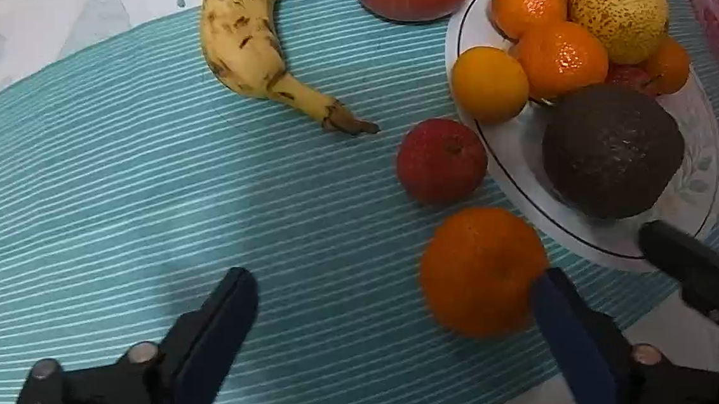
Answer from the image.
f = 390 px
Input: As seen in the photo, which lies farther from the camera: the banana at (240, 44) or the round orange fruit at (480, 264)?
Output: The banana.
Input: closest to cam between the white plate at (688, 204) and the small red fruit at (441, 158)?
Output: The small red fruit.
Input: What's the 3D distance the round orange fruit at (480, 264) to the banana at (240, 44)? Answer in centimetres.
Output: 12.4 cm.
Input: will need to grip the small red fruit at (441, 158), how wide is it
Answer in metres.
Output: 0.033 m.
